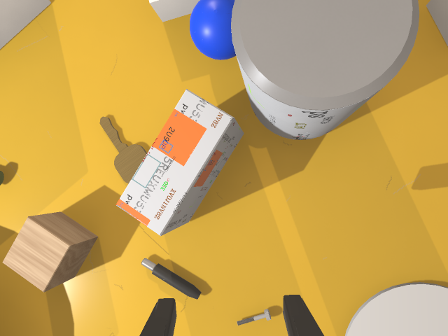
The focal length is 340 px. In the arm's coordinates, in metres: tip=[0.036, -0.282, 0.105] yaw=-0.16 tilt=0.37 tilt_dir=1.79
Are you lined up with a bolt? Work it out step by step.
Bolt: at (256, 318)
Going straight down, the gripper lands at: (246, 257)
Gap right in the image ≈ 0.007 m
Gap up in the image ≈ -0.041 m
Image right, in the arm's axes = (cos(yaw), sin(yaw)) = (cos(-0.16), sin(-0.16)) = (0.987, -0.159)
Image up, in the arm's axes = (-sin(yaw), cos(yaw)) = (0.159, 0.987)
Move = gap right × image right + gap up × image up = 0.007 × (0.987, -0.159) + (-0.041) × (0.159, 0.987) = (0.000, -0.042) m
Target = tip + move = (0.036, -0.282) + (0.000, -0.042) = (0.036, -0.324) m
Length of the move = √(0.000² + (-0.042)²) = 0.042 m
Lined up (within 0.02 m)? 0.042 ≥ 0.02, so no
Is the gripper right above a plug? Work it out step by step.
Plug: at (172, 278)
Going straight down, the gripper lands at: (246, 257)
Gap right in the image ≈ -0.053 m
Gap up in the image ≈ -0.014 m
Image right, in the arm's axes = (cos(yaw), sin(yaw)) = (cos(-0.16), sin(-0.16)) = (0.987, -0.159)
Image up, in the arm's axes = (-sin(yaw), cos(yaw)) = (0.159, 0.987)
Move = gap right × image right + gap up × image up = -0.053 × (0.987, -0.159) + (-0.014) × (0.159, 0.987) = (-0.055, -0.005) m
Target = tip + move = (0.036, -0.282) + (-0.055, -0.005) = (-0.019, -0.287) m
Length of the move = √((-0.055)² + (-0.005)²) = 0.055 m
Lined up (within 0.02 m)? 0.055 ≥ 0.02, so no
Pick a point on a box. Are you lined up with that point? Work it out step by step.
Box: at (180, 164)
Going straight down, the gripper lands at: (246, 257)
Gap right in the image ≈ -0.030 m
Gap up in the image ≈ 0.065 m
Image right, in the arm's axes = (cos(yaw), sin(yaw)) = (cos(-0.16), sin(-0.16)) = (0.987, -0.159)
Image up, in the arm's axes = (-sin(yaw), cos(yaw)) = (0.159, 0.987)
Move = gap right × image right + gap up × image up = -0.030 × (0.987, -0.159) + 0.065 × (0.159, 0.987) = (-0.019, 0.069) m
Target = tip + move = (0.036, -0.282) + (-0.019, 0.069) = (0.017, -0.213) m
Length of the move = √((-0.019)² + 0.069²) = 0.072 m
Lined up (within 0.02 m)? 0.072 ≥ 0.02, so no
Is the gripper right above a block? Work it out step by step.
Block: at (50, 250)
Going straight down, the gripper lands at: (246, 257)
Gap right in the image ≈ -0.129 m
Gap up in the image ≈ 0.012 m
Image right, in the arm's axes = (cos(yaw), sin(yaw)) = (cos(-0.16), sin(-0.16)) = (0.987, -0.159)
Image up, in the arm's axes = (-sin(yaw), cos(yaw)) = (0.159, 0.987)
Move = gap right × image right + gap up × image up = -0.129 × (0.987, -0.159) + 0.012 × (0.159, 0.987) = (-0.125, 0.032) m
Target = tip + move = (0.036, -0.282) + (-0.125, 0.032) = (-0.089, -0.250) m
Length of the move = √((-0.125)² + 0.032²) = 0.129 m
Lined up (within 0.02 m)? 0.129 ≥ 0.02, so no
